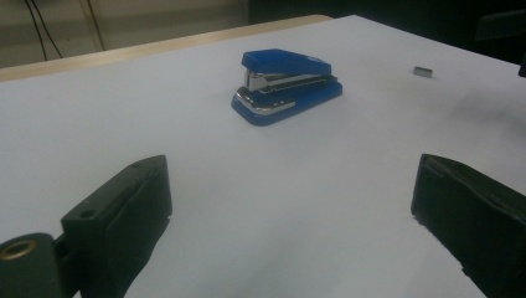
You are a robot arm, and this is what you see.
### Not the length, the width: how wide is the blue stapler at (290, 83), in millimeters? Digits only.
68

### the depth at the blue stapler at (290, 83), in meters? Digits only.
0.29

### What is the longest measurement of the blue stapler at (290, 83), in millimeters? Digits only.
109

